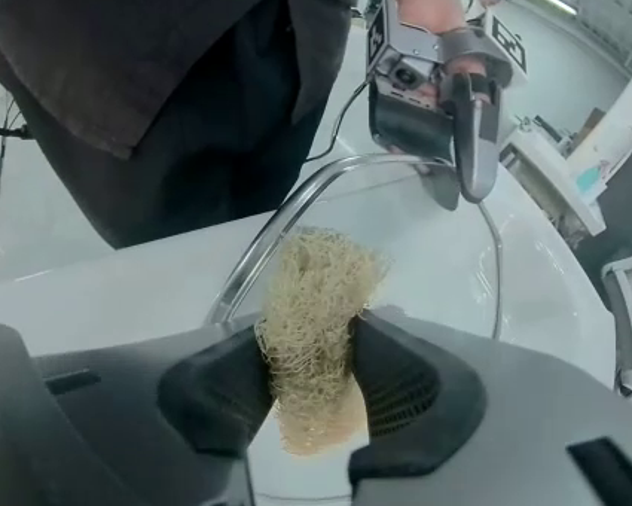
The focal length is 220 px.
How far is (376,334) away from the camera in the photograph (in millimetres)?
87

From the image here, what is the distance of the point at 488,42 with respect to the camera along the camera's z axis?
98mm

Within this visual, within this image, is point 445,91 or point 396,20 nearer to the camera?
point 396,20

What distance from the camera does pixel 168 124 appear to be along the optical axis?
0.110 meters

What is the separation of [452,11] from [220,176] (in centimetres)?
25.0

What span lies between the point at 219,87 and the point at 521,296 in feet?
1.480

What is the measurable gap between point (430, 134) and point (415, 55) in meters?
0.065

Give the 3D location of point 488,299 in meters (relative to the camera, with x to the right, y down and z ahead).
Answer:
(0.264, 0.085, 0.305)

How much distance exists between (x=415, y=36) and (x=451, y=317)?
0.321 metres

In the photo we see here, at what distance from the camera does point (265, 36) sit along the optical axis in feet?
0.324

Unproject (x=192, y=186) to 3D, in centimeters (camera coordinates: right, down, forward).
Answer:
(-9.8, -4.8, 15.9)

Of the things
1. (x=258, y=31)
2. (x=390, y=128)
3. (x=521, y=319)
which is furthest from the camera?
(x=521, y=319)

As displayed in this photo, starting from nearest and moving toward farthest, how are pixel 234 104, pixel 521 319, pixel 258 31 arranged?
pixel 258 31 → pixel 234 104 → pixel 521 319

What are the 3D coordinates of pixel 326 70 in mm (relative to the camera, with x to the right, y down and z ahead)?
(8, -156, 154)

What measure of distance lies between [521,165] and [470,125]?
35.22 inches

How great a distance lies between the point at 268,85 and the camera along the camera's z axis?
0.129 metres

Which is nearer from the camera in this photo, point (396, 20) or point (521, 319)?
point (396, 20)

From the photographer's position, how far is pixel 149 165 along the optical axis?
0.402 feet

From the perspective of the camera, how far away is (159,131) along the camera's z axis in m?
0.110

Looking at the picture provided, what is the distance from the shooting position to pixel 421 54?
0.114 m

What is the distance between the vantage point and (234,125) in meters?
0.139

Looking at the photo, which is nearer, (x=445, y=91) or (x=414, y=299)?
(x=445, y=91)

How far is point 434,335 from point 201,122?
17.1 cm
